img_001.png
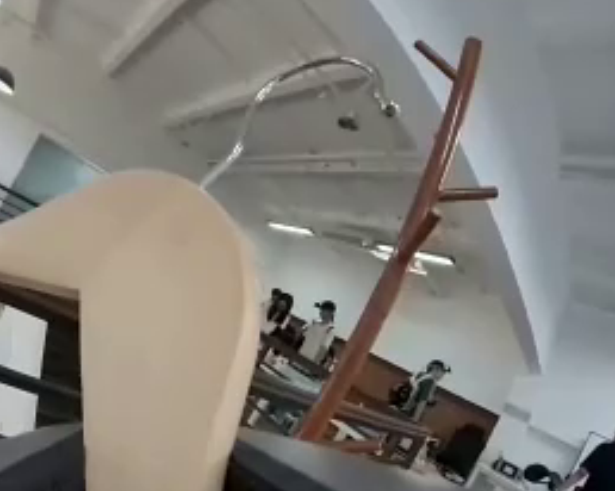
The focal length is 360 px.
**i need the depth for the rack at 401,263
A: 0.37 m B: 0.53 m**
B

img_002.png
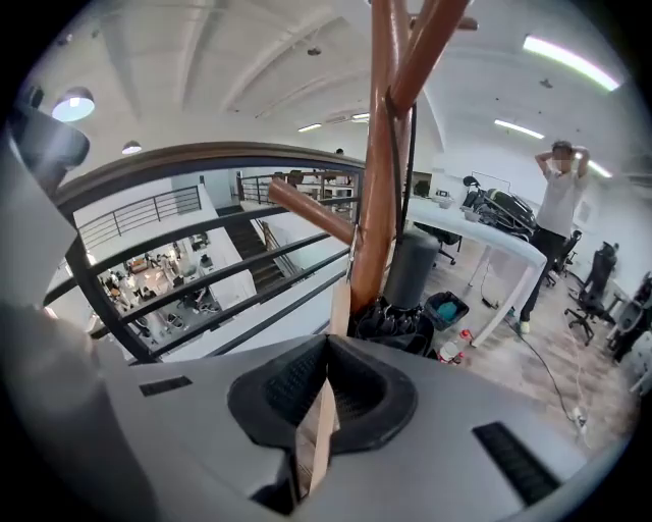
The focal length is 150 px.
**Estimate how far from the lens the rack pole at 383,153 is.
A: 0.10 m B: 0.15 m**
A

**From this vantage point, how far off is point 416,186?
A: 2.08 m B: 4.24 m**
B

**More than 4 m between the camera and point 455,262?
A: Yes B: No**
B

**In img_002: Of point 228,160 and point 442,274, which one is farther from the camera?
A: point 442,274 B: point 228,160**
A

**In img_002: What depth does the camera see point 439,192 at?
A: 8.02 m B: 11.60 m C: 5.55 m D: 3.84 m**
D

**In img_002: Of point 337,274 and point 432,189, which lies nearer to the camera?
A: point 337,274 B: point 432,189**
A

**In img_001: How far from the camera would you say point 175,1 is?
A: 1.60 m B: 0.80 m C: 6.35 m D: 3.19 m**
D

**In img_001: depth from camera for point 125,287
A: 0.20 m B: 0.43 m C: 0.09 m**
C

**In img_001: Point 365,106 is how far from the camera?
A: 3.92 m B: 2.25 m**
A

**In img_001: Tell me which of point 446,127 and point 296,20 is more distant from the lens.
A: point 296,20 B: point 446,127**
A

